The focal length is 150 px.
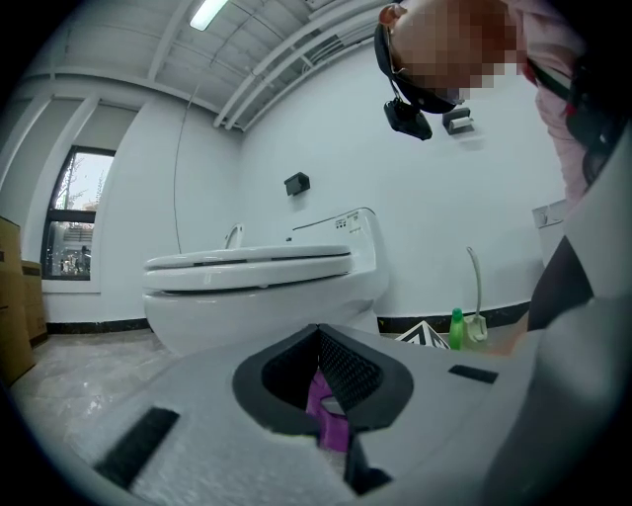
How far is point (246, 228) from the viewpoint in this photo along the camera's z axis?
1576mm

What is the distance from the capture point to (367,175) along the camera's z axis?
0.815 meters

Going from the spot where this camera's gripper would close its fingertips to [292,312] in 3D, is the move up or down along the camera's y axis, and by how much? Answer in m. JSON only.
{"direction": "down", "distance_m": 0.028}

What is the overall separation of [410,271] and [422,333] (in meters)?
0.627

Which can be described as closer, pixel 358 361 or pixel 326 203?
pixel 358 361

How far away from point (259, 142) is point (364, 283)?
207.6cm

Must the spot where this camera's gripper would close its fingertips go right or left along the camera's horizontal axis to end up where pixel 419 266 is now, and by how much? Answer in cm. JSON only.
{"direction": "right", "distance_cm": 50.4}

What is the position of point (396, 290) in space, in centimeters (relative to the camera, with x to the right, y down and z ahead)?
(42.2, 20.1, 71.4)

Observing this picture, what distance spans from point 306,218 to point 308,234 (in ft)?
1.513

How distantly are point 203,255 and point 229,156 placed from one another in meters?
2.333

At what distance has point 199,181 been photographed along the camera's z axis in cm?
138.4

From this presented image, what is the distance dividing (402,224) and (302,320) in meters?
0.730

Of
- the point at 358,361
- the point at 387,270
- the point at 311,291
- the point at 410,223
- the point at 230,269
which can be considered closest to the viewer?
the point at 358,361

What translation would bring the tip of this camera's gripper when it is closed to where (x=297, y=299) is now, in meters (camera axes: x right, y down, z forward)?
(-0.033, 0.012, 0.084)

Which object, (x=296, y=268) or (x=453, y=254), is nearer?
(x=296, y=268)

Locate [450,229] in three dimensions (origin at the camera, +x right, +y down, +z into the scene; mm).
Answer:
(644, -105, 565)

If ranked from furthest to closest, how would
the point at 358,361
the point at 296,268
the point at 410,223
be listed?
1. the point at 410,223
2. the point at 296,268
3. the point at 358,361

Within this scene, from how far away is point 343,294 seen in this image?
0.274 meters

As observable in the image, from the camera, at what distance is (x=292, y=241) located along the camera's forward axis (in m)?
0.689

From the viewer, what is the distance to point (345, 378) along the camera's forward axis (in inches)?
2.83

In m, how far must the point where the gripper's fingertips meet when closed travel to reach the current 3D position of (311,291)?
0.102

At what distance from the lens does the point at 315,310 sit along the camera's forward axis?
0.216 m

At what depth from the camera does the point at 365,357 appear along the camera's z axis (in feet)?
0.209

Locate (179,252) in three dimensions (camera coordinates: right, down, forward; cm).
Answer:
(-135.2, 0.7, 116.9)

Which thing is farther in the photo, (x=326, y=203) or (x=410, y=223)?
(x=326, y=203)

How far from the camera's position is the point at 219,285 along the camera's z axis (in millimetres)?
138

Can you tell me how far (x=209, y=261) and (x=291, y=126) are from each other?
1683 millimetres
